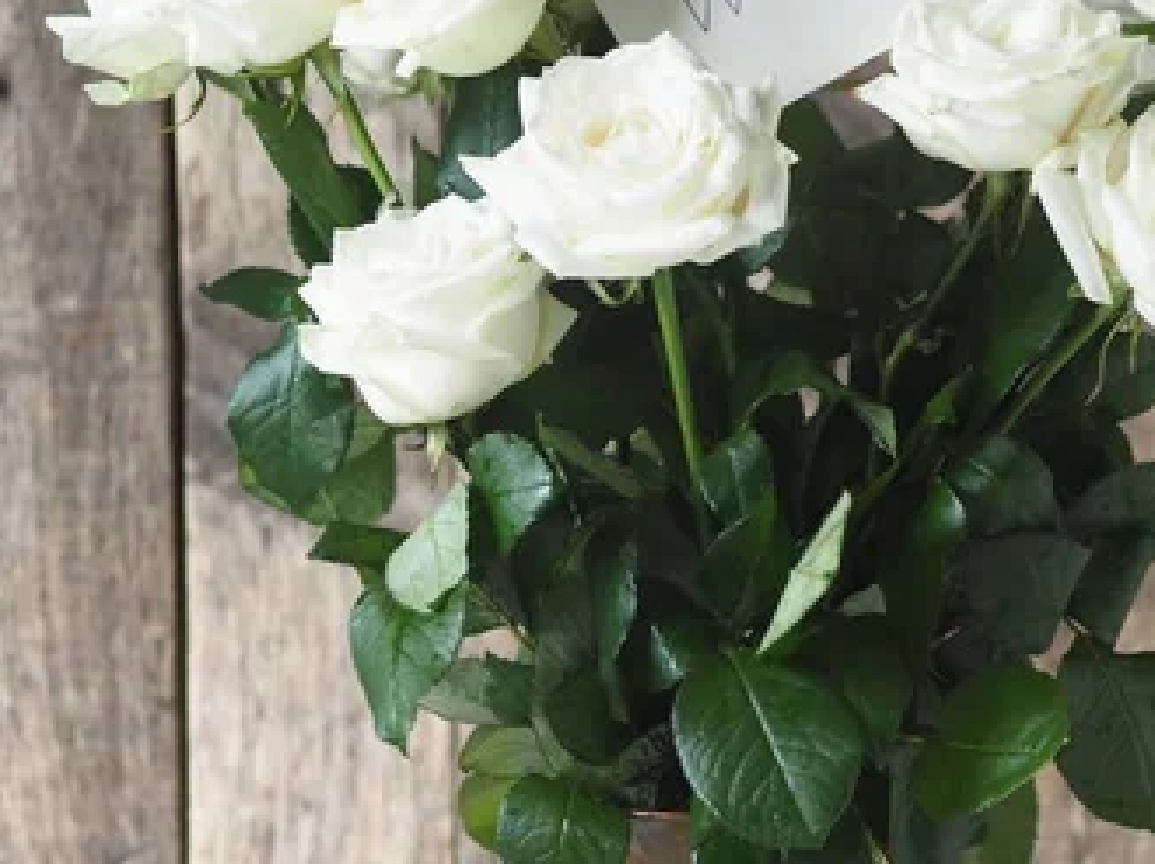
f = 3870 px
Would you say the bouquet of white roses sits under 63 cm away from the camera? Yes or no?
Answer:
no
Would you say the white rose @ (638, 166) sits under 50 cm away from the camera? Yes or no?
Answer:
no
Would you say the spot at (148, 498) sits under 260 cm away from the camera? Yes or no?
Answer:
yes
